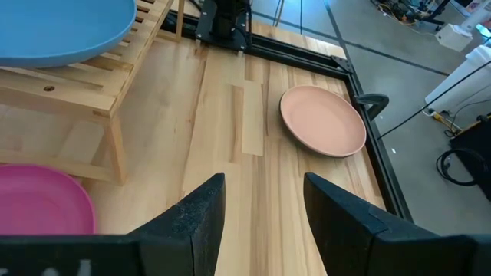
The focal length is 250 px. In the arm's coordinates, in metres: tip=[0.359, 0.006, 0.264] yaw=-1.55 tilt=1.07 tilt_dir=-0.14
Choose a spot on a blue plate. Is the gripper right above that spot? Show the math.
Blue plate: pixel (57, 31)
Spot straight below the gripper: below the image
Gap right in the image ≈ -0.190 m
Gap up in the image ≈ 0.198 m
Image right, in the arm's axes = (cos(yaw), sin(yaw)) = (cos(-1.55), sin(-1.55)) = (0.021, -1.000)
Image up, in the arm's axes = (-sin(yaw), cos(yaw)) = (1.000, 0.021)
Move = gap right × image right + gap up × image up = -0.190 × (0.021, -1.000) + 0.198 × (1.000, 0.021) = (0.194, 0.194) m
Goal = tip + move = (0.359, 0.006) + (0.194, 0.194) = (0.553, 0.200) m
Distance to move = √(0.194² + 0.194²) = 0.274 m
Lined up (within 0.02 m)? 0.274 ≥ 0.02, so no
